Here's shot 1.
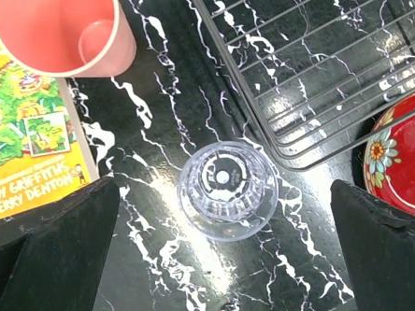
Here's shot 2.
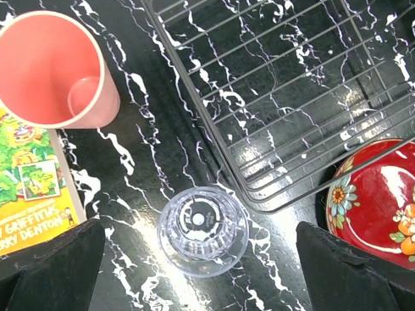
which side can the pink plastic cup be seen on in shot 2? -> Left
